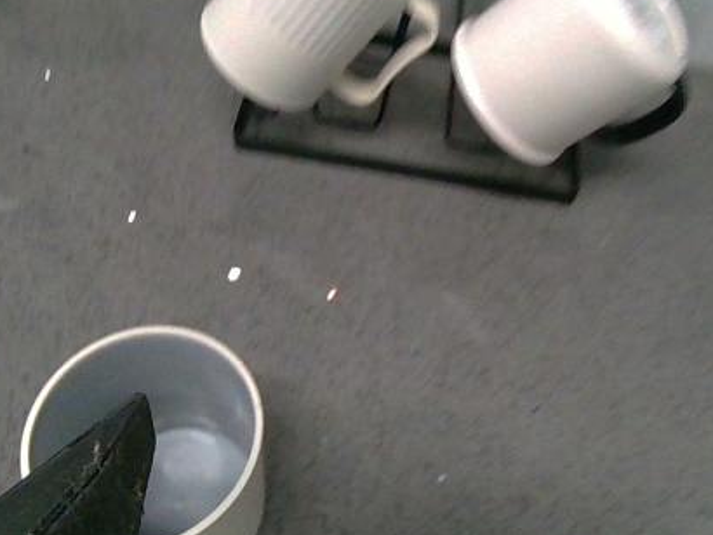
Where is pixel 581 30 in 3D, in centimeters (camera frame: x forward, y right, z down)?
(32.3, 10.7, -11.2)

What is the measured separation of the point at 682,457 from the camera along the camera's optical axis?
35.0cm

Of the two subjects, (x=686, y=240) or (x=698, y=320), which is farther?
(x=686, y=240)

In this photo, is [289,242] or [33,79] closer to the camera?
[289,242]

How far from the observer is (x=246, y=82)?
1.242ft

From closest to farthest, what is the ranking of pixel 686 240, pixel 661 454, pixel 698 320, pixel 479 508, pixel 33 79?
pixel 479 508, pixel 661 454, pixel 698 320, pixel 686 240, pixel 33 79

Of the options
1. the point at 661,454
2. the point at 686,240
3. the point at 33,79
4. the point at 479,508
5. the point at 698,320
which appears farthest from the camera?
the point at 33,79

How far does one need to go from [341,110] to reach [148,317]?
19.3cm

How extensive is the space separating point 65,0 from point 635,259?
45.1 cm

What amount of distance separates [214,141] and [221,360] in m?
0.225

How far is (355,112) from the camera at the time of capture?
0.470 meters

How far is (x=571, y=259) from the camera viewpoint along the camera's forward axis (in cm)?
41.9

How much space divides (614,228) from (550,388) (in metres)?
0.129

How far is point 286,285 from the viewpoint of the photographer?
0.392 metres

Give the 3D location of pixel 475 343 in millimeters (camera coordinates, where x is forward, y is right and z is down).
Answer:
(379, 65, 41)

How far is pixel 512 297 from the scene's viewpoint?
0.399 m

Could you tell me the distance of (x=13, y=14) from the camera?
0.509 meters

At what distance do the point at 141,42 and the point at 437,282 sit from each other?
0.285 metres

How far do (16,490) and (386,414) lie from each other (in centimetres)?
28.3

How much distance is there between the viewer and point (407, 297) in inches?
15.48

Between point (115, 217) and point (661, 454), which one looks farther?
point (115, 217)

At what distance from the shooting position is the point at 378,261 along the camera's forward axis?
1.333 ft

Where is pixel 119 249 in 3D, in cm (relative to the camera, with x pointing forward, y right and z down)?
(39.7, -13.5, -1.0)
